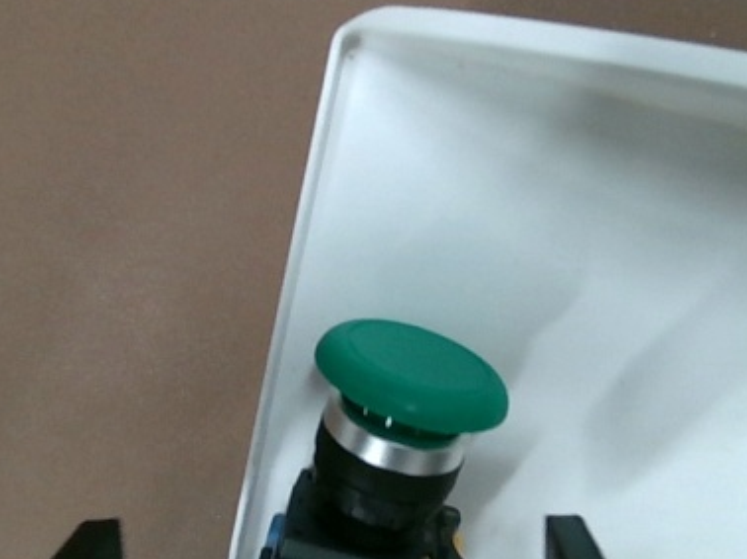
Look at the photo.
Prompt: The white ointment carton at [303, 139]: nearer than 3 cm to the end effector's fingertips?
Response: I'd need a view that shows the white ointment carton, and this one doesn't.

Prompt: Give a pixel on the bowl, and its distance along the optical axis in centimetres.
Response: I'd need a view that shows the bowl, and this one doesn't.

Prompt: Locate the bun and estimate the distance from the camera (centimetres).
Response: I can't see the bun here.

